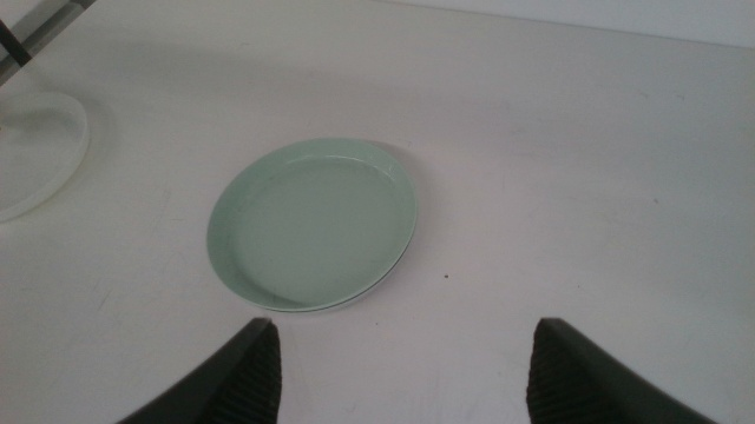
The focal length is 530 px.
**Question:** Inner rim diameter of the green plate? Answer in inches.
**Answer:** 7 inches

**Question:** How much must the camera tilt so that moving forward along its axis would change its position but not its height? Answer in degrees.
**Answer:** 54°

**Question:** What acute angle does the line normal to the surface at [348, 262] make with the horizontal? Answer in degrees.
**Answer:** 88°

